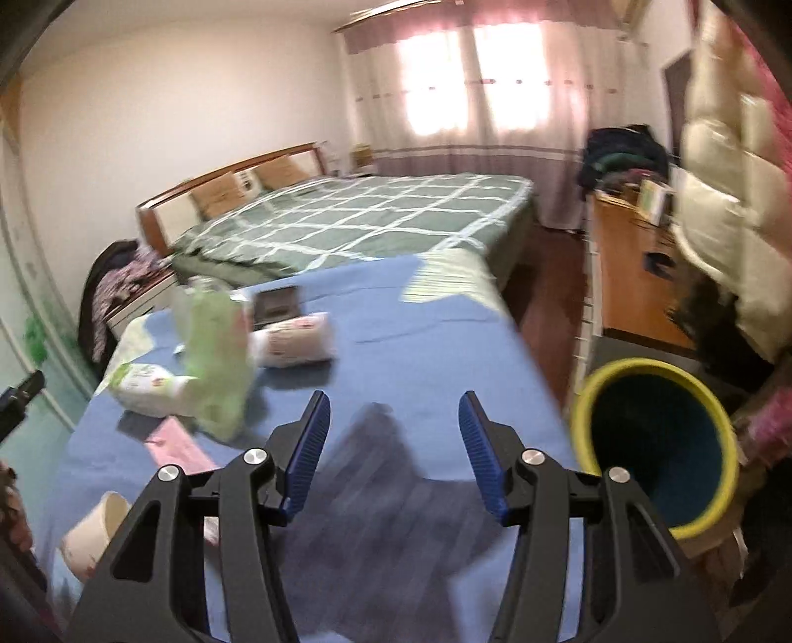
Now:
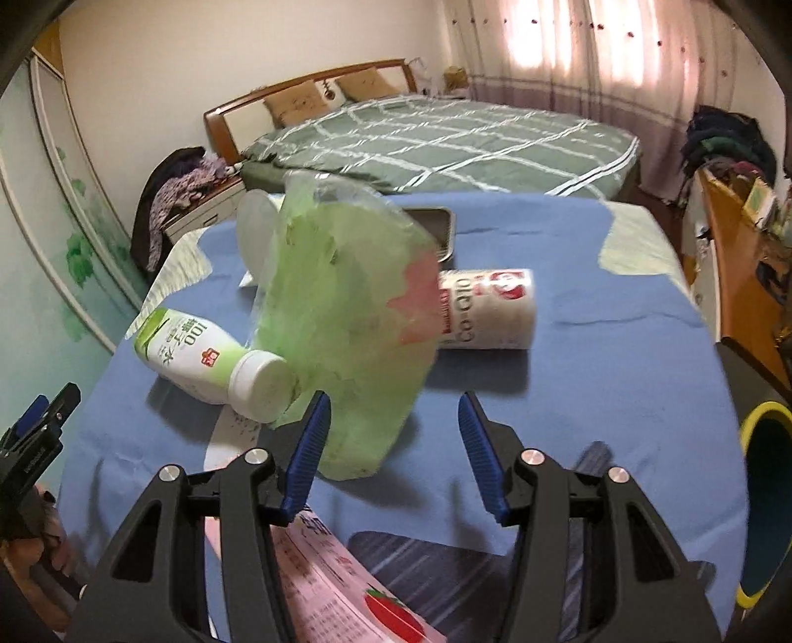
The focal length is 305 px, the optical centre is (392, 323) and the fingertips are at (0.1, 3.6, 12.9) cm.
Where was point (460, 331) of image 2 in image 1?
[283, 354]
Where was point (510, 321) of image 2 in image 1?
[307, 342]
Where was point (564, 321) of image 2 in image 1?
[363, 340]
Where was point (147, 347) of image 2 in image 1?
[119, 384]
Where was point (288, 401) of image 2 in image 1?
[210, 412]
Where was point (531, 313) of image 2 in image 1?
[319, 335]
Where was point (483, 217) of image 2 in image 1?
[326, 286]
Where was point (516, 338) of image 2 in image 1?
[312, 353]
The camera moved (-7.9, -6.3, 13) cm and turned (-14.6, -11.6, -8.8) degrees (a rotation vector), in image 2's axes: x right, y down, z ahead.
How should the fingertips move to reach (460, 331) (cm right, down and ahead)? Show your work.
In image 1: (283, 354)
Lens distortion: too large to triangulate
Estimated depth ≈ 16.3 cm
Right of the camera = (x - centre x) * depth / focal length = (460 - 392) * 16.3 / 305 = 3.6 cm
Down from the camera = (y - centre y) * depth / focal length = (331 - 323) * 16.3 / 305 = 0.4 cm
From the fingertips = (right, down, depth) - fingertips = (3.6, 0.4, 16.3) - (0.1, 3.6, 12.9) = (3.5, -3.2, 3.4) cm
Between the fingers? no
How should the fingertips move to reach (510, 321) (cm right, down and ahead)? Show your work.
In image 1: (307, 342)
Lens distortion: small
Without the rotation = (307, 342) rotated by (14.6, 11.6, 8.8) degrees = (374, 256)
Parallax in x = 374 - 510 = -136 px
Pixels from centre = 374 - 392 = -18 px
Depth = (focal length * move right - pixels from centre * move ahead) / parallax = (305 * (-7.9) - (-18) * 13) / (-136) = (-2409.5 - (-234)) / (-136) = -2175.5 / (-136) = 16.0 cm
Right of the camera ≈ 6.5 cm
Down from the camera ≈ -0.1 cm
From the fingertips = (right, down, depth) - fingertips = (6.5, -0.1, 16.0) - (0.1, 3.6, 12.9) = (6.4, -3.7, 3.1) cm
Between the fingers? no
